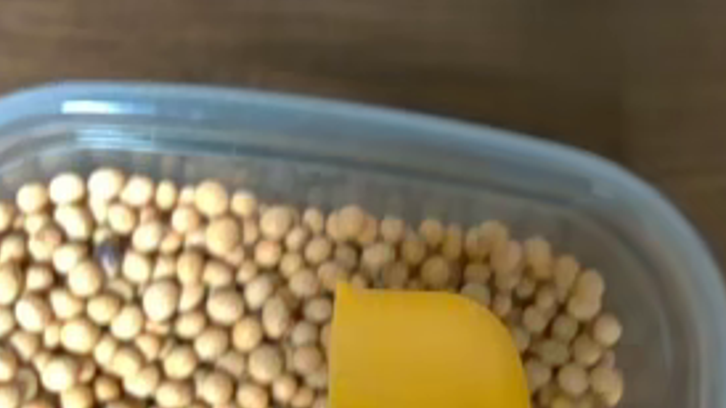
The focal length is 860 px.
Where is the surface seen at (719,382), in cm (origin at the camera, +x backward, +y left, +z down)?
(-15.8, -6.5, 3.3)

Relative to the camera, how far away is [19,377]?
154 millimetres

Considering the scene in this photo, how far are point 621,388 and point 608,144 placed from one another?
0.293 feet

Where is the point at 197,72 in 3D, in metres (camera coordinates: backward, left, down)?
(-0.234, 0.045, -0.035)

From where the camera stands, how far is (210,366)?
168mm

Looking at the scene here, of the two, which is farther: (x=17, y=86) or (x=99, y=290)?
(x=17, y=86)

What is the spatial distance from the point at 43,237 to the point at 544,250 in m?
0.100

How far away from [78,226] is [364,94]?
101mm

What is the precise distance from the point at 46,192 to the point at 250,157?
0.127 ft

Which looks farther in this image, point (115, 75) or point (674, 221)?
point (115, 75)

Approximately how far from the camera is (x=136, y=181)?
166 mm

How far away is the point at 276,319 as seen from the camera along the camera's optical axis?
0.172 m

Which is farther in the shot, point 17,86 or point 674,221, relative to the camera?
point 17,86

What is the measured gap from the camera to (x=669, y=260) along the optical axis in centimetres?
16.4

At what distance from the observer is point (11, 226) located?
0.511ft

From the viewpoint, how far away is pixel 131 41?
233 mm

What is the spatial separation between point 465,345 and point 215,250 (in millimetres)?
63

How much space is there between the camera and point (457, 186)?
6.74 inches

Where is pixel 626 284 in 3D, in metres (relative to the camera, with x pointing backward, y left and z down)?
(-0.173, -0.052, 0.016)

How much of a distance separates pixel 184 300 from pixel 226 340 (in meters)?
0.012

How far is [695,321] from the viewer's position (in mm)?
162
